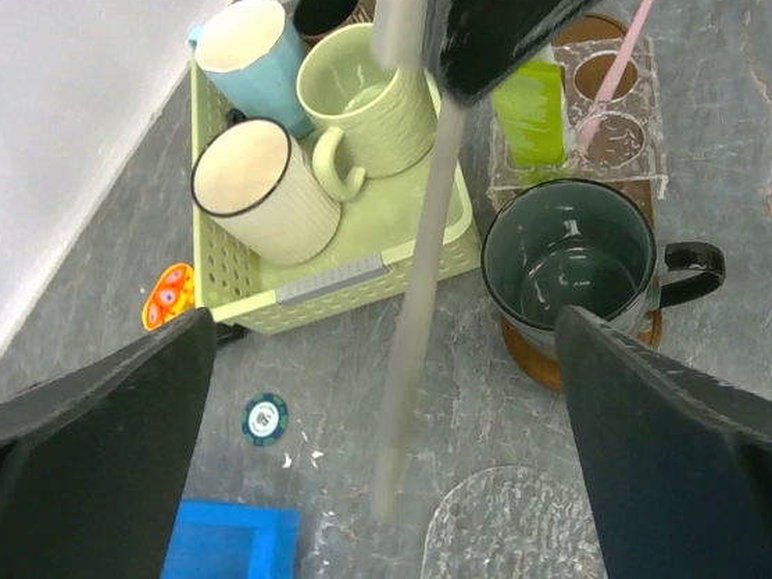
Along the tool axis, the blue bin at pixel (208, 547) sits beyond the tool tip by 1 inch.
Ignoring sideways offset, the tray at pixel (271, 297) is ahead of the fingertips along the gripper's pointing direction by 6 inches.
The blue bin at pixel (208, 547) is positioned to the gripper's left.
The off-center distance of the tray at pixel (271, 297) from the gripper centerline is 3 inches left.
